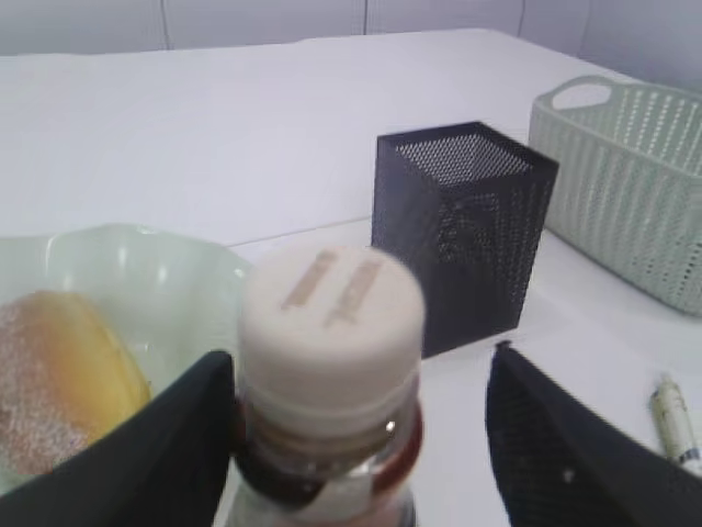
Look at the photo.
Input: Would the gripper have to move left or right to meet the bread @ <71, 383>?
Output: Left.
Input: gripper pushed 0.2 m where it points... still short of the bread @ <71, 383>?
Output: Nope.
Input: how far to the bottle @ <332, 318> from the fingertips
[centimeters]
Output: About 4.1 cm.
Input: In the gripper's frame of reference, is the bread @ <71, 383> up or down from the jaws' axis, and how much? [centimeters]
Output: Down 5.3 cm.
